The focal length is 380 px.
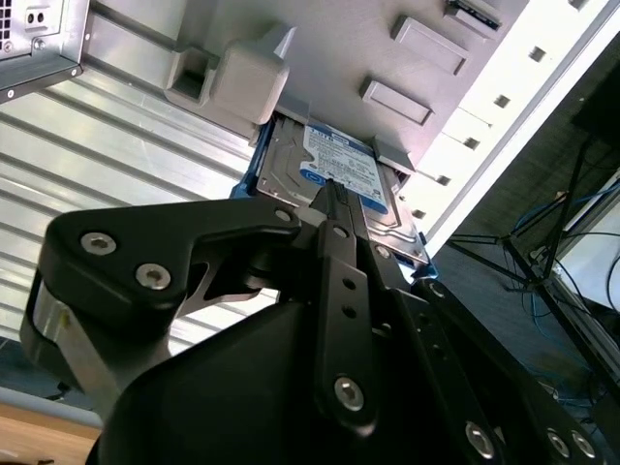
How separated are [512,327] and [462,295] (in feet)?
1.00

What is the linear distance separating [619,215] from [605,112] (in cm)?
30.5

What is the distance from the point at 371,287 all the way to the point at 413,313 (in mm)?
20

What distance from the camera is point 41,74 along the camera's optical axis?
254 millimetres

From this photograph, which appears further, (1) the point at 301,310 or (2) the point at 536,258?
(2) the point at 536,258

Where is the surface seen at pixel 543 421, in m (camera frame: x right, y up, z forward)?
(0.049, -0.040, 0.079)

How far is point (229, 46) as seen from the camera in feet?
0.53

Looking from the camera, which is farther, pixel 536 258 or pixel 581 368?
pixel 581 368

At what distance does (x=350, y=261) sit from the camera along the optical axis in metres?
0.11

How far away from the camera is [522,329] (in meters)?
1.60

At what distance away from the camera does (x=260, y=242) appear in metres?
0.11

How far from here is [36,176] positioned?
354 mm

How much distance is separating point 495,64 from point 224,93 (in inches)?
9.05

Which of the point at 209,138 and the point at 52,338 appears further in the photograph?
the point at 209,138

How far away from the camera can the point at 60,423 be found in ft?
2.56

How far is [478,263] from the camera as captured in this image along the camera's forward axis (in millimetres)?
1420

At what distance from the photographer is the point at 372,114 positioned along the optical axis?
309 mm

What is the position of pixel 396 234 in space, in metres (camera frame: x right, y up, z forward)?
(0.048, -0.003, 0.210)

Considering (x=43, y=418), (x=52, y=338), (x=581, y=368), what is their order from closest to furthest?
1. (x=52, y=338)
2. (x=43, y=418)
3. (x=581, y=368)

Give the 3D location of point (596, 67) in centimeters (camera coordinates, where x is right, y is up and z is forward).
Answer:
(78.2, 44.3, 103.2)

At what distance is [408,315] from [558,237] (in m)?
1.18

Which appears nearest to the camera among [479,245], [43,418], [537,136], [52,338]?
[52,338]

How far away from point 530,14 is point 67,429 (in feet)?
3.30
